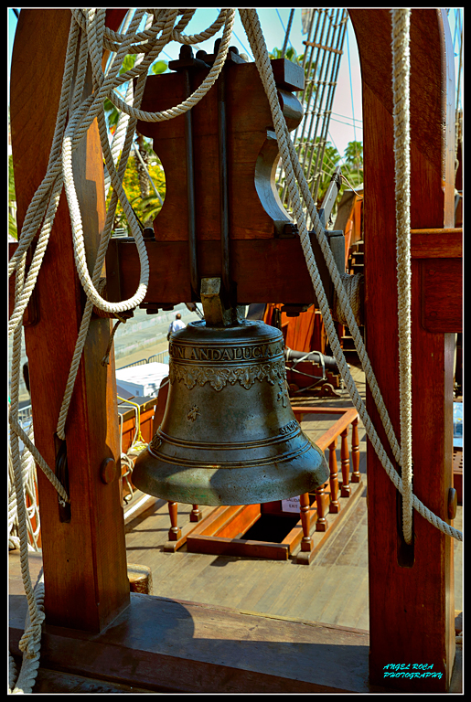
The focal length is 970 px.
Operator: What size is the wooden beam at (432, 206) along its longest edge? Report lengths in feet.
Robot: 4.4
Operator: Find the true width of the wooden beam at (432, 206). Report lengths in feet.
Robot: 0.5
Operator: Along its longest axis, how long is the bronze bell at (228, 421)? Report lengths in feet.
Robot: 1.4
